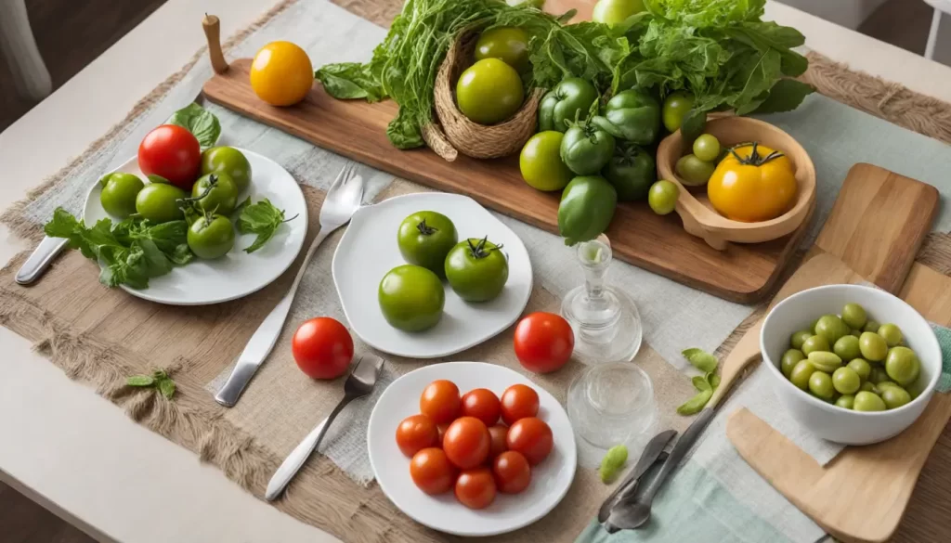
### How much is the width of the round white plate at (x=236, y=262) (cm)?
Roughly 16.3 cm.

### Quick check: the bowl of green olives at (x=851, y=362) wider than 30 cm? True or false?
False.

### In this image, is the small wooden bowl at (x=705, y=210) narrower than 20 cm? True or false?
True.

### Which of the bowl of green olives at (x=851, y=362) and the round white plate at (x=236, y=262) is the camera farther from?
The round white plate.

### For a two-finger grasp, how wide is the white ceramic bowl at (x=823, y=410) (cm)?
Roughly 12.9 cm.

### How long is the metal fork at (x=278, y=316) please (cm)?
Roughly 22.1 cm.

